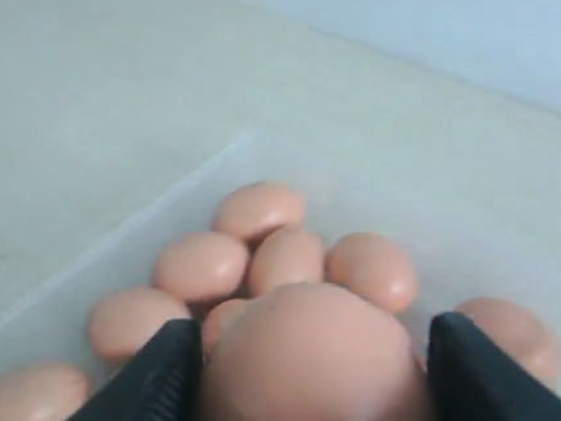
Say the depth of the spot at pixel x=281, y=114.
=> Approximately 21.0 inches.
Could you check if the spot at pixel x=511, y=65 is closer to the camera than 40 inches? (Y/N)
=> Y.
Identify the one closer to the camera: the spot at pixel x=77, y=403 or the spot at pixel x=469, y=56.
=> The spot at pixel x=77, y=403.
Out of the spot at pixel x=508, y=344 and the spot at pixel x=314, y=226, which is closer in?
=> The spot at pixel x=508, y=344.
